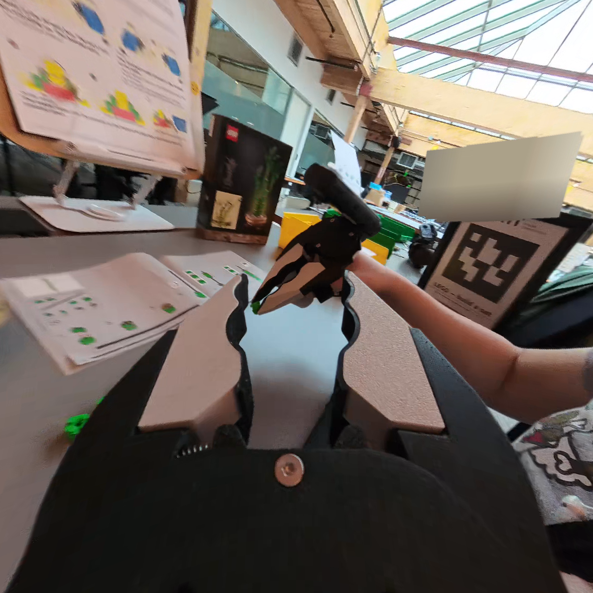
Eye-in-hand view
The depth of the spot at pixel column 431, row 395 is 6.8 cm.
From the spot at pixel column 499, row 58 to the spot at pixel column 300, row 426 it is 717.2 cm.
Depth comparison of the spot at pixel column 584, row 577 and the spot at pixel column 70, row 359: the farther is the spot at pixel column 70, row 359.
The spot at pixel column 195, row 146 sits 55.8 cm from the camera.
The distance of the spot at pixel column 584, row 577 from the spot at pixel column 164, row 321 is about 41.1 cm.
